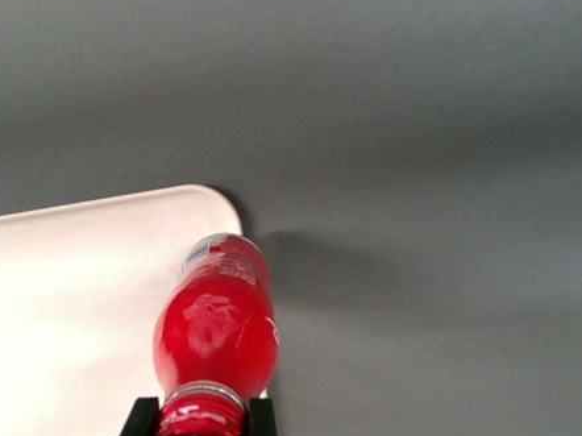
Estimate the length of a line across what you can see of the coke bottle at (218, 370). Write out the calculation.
Real size ~ 4.3 cm
Edge pixels: (156, 370), (273, 370)
Size in the image = 273 - 156 = 117 px
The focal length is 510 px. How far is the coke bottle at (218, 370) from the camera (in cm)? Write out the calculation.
Distance = focal length * real size / size in the image = 510 * 4.3 / 117 = 18.7 cm
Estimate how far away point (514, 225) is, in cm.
33.6
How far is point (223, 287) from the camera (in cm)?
19.6
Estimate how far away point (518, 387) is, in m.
0.349
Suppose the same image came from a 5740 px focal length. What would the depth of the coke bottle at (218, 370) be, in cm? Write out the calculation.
Distance = focal length * real size / size in the image = 5740 * 4.3 / 117 = 211.0 cm
